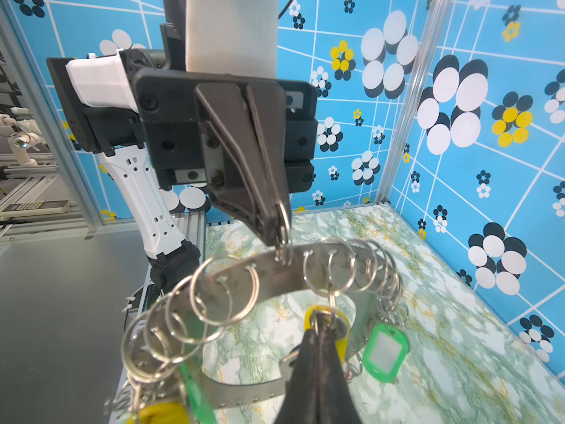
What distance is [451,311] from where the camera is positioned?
2.000ft

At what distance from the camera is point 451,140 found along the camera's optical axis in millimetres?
683

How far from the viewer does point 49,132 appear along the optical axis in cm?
64.8

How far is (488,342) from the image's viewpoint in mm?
538

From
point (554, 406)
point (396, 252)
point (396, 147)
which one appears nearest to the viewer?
point (554, 406)

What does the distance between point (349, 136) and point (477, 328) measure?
0.644 metres

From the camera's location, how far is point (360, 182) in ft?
2.942

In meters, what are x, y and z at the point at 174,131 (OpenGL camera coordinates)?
(-0.060, 0.043, -0.143)

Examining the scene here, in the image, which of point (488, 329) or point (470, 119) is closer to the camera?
point (488, 329)

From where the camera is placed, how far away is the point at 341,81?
0.695 metres

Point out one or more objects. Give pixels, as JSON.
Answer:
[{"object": "yellow tag", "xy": [344, 336]}, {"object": "green tag", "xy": [384, 349]}]

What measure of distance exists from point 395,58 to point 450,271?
671 mm

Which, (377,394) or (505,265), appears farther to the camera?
(505,265)

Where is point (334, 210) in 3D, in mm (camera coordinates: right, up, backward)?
(220, 8, -949)

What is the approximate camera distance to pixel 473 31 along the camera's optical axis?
1.936ft

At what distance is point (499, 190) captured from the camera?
1.818ft

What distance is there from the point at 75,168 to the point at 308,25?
70.1 centimetres

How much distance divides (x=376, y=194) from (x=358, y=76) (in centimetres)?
44.4
